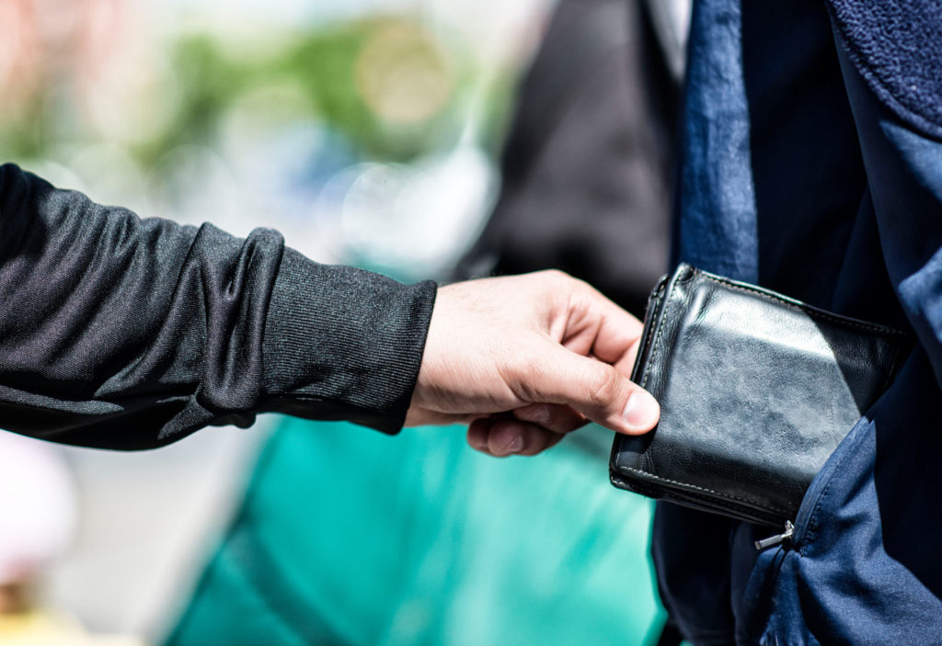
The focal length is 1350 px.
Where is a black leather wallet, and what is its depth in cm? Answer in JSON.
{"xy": [748, 395], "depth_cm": 57.0}
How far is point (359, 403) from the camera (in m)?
0.622
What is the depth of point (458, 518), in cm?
83.4
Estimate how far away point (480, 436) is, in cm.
68.0
